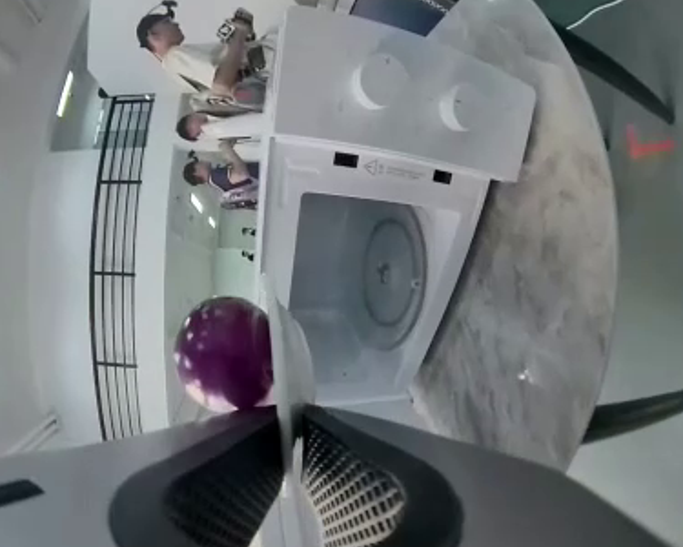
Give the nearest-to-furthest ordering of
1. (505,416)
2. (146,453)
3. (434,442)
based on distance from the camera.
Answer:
(146,453) → (434,442) → (505,416)

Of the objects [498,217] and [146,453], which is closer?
[146,453]

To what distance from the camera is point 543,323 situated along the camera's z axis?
0.799 ft

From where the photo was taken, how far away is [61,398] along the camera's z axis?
2871 millimetres

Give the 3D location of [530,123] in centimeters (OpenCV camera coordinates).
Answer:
(19.0, -14.7, 23.2)

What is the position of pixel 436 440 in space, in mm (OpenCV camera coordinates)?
(31, 52, 78)

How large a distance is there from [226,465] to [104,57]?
468.9 centimetres

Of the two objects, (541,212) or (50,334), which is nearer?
(541,212)

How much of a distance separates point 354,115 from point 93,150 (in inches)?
206.73

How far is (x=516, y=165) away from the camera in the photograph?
25.1 centimetres

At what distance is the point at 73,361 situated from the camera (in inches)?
118.68

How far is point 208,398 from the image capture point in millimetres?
93

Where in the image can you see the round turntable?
(385, 263)

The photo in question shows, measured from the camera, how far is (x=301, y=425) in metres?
0.098

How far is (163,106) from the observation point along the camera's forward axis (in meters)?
3.455

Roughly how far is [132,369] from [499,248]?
15.805ft

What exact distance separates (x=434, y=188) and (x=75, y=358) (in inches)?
205.73

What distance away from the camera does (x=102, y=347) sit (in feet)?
10.597
